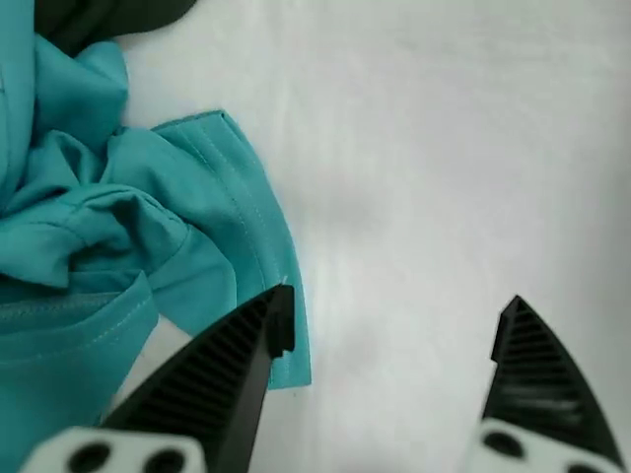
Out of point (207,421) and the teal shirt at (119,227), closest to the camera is point (207,421).
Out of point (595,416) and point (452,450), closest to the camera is point (595,416).
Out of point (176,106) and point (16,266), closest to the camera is point (16,266).
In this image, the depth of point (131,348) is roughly 0.172 m.
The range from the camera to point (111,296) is 0.162 m.
